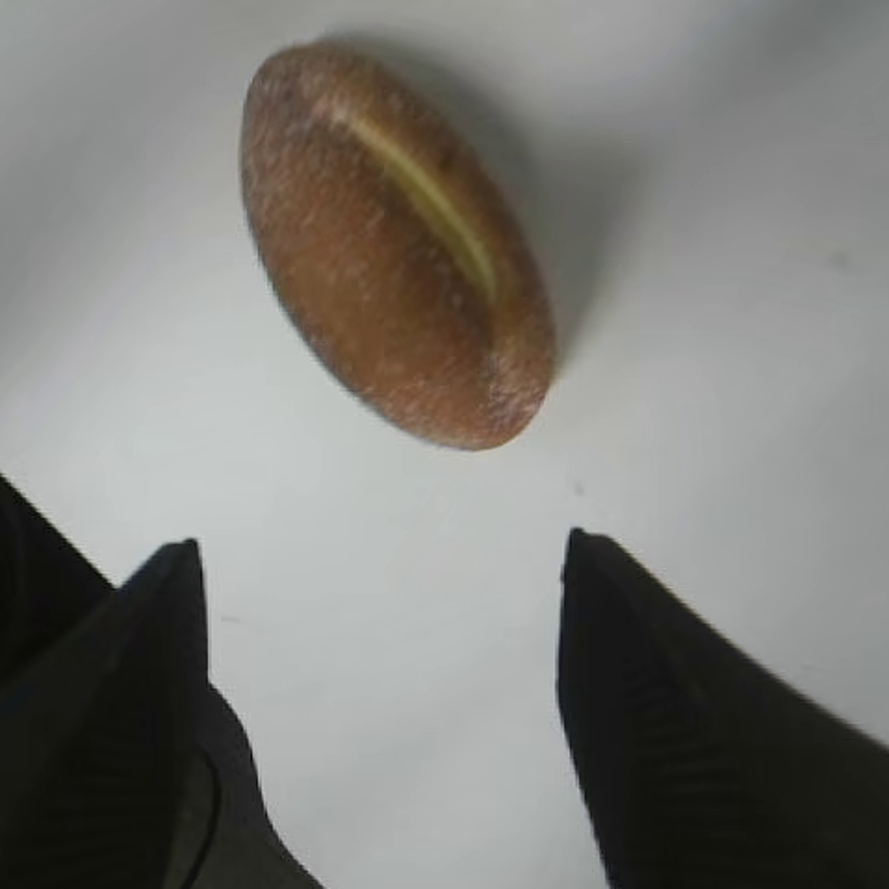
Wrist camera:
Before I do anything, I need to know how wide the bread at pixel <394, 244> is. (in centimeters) about 5.9 centimetres
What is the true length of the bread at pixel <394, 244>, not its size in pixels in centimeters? about 11.3 centimetres
